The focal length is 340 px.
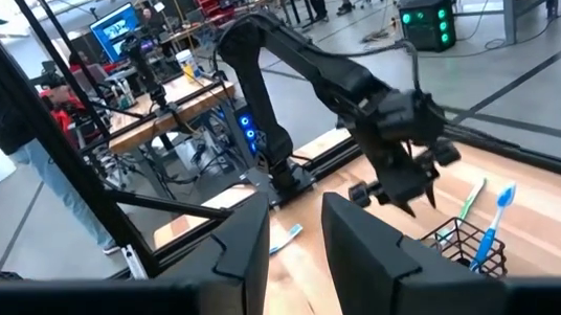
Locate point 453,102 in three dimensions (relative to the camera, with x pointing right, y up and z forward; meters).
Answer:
(1.329, 0.429, 2.641)

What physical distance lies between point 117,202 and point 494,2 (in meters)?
3.950

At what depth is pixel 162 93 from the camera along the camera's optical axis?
197.6 centimetres

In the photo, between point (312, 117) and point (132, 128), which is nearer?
point (132, 128)

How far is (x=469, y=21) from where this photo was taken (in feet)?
12.525

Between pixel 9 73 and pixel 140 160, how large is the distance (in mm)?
1441

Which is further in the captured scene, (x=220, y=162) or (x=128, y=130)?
(x=220, y=162)

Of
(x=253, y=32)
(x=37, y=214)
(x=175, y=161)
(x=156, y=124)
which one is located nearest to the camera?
(x=253, y=32)

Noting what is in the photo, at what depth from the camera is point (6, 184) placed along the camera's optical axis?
5025 mm

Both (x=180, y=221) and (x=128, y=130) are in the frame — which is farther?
(x=128, y=130)

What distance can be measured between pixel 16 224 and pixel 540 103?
490.4cm

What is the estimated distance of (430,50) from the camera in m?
3.615

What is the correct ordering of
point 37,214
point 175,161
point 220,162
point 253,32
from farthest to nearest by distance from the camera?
point 37,214 > point 175,161 > point 220,162 > point 253,32

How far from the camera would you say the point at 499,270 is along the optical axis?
0.464 metres

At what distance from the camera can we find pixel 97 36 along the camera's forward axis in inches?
120.73

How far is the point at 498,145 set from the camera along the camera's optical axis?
69.4 cm

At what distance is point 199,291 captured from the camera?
34 mm

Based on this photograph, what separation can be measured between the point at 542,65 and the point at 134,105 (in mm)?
3060

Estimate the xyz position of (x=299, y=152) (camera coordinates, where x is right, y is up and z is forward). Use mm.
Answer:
(54, 16, 984)

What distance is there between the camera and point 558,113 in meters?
2.110

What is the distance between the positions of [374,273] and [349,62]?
480 millimetres

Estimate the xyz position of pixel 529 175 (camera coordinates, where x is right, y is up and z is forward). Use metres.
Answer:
(0.444, -0.032, 0.620)

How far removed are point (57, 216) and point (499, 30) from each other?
4.868 m
